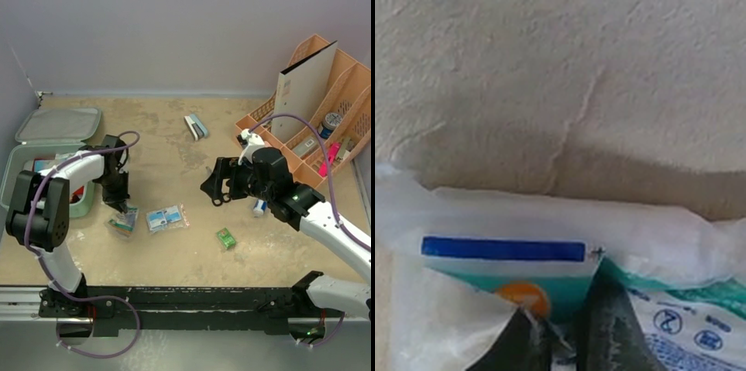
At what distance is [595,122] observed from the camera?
0.421ft

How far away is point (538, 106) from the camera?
125mm

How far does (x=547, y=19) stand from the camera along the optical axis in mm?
114

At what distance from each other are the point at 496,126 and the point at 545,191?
0.017 m

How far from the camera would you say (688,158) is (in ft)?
0.445

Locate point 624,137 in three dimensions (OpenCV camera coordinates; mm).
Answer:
(11, -8, 131)

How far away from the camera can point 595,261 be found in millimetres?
133

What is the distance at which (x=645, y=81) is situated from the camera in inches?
4.86

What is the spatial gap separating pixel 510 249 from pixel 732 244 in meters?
0.040

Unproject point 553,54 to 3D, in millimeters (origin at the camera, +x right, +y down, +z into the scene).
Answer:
(-1, -19, 118)

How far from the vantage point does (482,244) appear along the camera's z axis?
0.130 meters

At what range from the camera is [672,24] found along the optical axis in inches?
4.57

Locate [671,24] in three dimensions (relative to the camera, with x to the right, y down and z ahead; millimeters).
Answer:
(17, -24, 116)

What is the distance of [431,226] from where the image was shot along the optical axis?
131mm
